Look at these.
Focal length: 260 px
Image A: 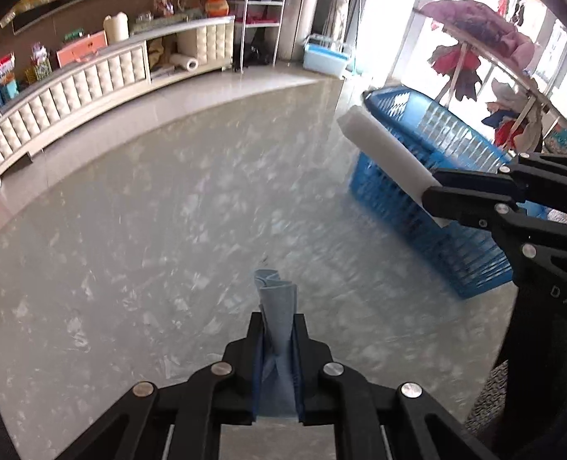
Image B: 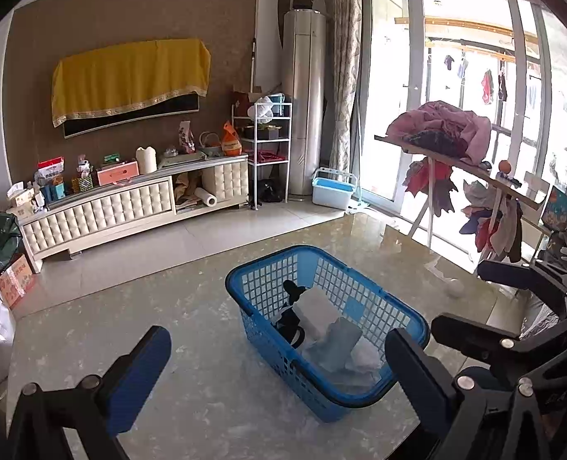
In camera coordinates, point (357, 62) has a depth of 176.7 cm.
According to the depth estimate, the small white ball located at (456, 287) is 52.3 cm from the camera.
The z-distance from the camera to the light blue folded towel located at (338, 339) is 30.2 cm.
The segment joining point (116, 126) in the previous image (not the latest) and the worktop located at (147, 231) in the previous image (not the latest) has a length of 118.7 cm.
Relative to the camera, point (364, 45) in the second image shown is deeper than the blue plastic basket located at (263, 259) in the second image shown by 133.6 cm.
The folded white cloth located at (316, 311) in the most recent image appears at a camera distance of 34.0 cm.
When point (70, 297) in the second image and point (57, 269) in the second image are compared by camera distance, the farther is point (57, 269) in the second image.
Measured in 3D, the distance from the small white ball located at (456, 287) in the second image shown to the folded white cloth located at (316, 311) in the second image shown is 43.5 cm.
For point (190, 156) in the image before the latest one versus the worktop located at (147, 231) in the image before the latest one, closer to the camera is the worktop located at (147, 231) in the image before the latest one.
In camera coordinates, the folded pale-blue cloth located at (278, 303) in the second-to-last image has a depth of 10.0 cm.
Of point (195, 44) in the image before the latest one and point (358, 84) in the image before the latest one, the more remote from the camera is point (195, 44) in the image before the latest one.
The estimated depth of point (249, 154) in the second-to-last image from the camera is 34.9 cm.
